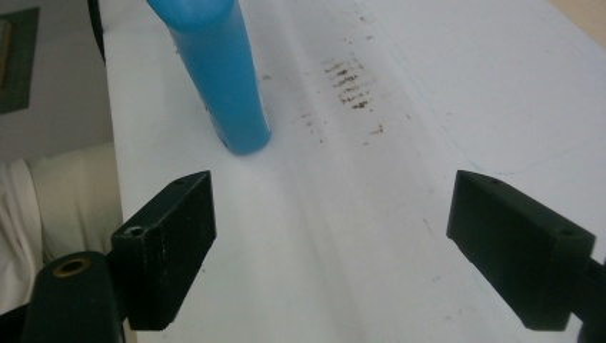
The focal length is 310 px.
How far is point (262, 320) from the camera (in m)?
0.227
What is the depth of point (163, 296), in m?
0.070
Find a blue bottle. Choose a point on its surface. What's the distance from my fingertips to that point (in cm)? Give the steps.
Where the fingertips would meet: pixel (326, 195), depth ≈ 11.2 cm
Blue bottle: pixel (205, 22), depth ≈ 16.0 cm
Ahead = object depth - fingertip depth = 16.0 - 11.2 = 4.8 cm
Right of the fingertips ≈ -5.9 cm
Down from the fingertips ≈ -8.6 cm
Distance = √(ahead² + right² + down²) = √(4.8² + (-5.9)² + (-8.6)²) = 11.5 cm
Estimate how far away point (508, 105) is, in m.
0.298
